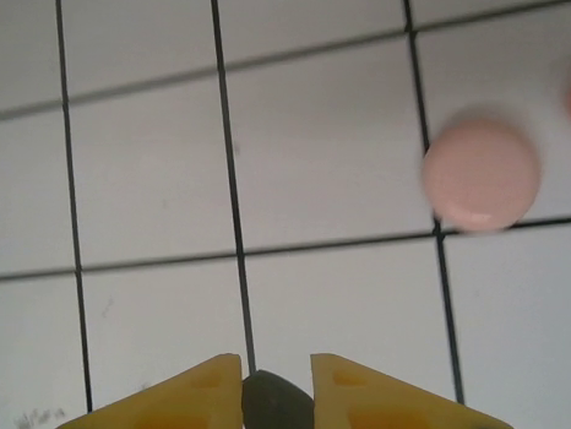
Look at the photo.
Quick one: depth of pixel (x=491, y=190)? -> 0.210 m.
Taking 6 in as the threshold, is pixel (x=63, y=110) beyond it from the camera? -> Yes.
